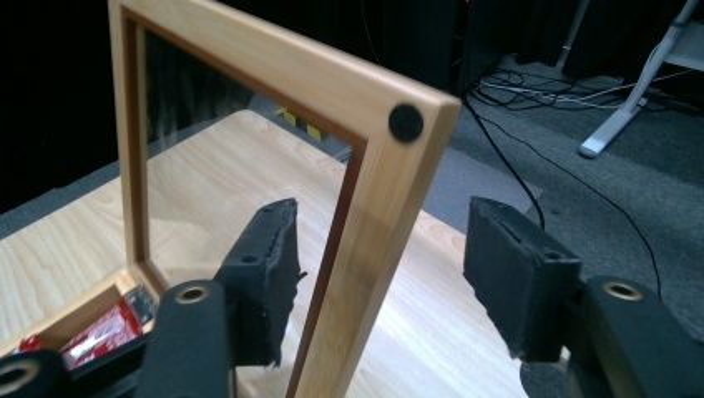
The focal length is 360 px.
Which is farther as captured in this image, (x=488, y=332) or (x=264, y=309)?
(x=488, y=332)

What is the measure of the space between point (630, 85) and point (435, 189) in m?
1.095

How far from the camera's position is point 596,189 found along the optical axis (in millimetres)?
1289

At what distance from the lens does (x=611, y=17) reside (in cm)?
157.6

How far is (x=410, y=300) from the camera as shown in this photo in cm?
35.4

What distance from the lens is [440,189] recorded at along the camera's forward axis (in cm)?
133.0

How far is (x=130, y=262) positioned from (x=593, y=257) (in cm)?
123.1

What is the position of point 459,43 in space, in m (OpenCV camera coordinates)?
(0.440, -0.633, 1.468)

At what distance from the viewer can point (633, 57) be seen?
163.9cm

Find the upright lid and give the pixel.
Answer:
(377, 191)

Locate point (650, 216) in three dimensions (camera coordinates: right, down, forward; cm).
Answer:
(99.6, 5.9, 119.3)

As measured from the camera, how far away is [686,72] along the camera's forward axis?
153.4 cm

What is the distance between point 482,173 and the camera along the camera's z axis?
1376 millimetres

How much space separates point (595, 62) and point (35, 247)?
2136mm

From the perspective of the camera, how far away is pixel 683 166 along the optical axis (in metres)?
1.340

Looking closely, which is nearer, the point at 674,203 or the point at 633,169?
the point at 674,203

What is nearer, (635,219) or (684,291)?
(684,291)

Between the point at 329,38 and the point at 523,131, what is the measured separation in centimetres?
89.9
